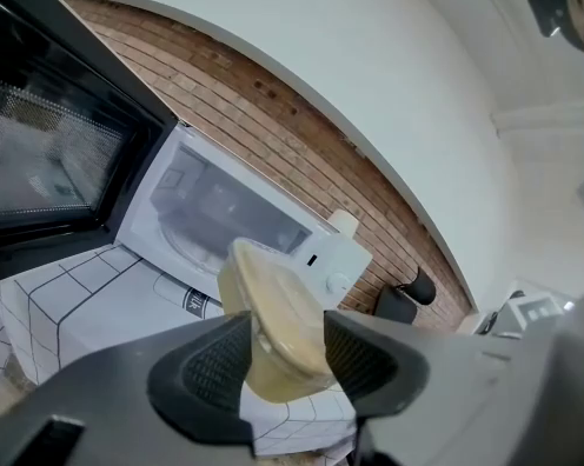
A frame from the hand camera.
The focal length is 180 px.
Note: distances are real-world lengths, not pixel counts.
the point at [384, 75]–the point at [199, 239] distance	1002mm
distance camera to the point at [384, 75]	596mm
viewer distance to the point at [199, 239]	414mm
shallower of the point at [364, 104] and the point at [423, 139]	the point at [364, 104]
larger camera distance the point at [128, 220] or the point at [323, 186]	the point at [323, 186]
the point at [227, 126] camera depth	627mm
